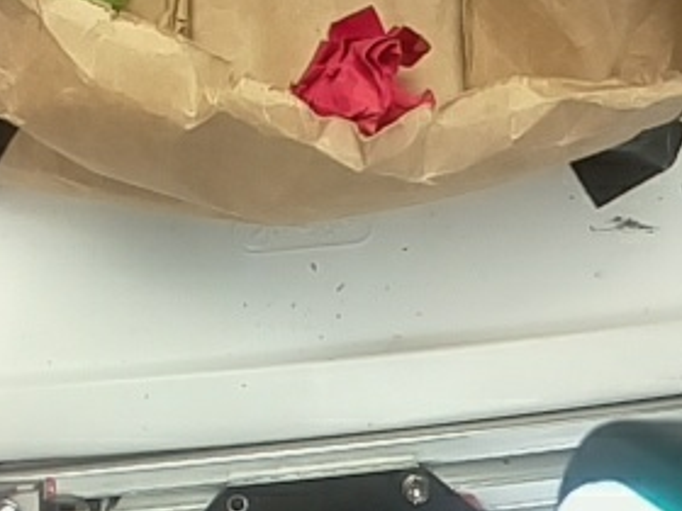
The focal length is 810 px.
* **front-most of the surface at 454,446, the brown paper bag at 101,120:** brown paper bag at 101,120
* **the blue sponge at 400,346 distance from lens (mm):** blue sponge not visible
* **estimated depth of the surface at 64,400 (mm):** 280
* **the surface at 239,266 to the white counter at 298,327 straight line (mm):** 30
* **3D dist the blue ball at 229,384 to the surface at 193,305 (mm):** blue ball not visible
* **red paper pixel:** 366,71
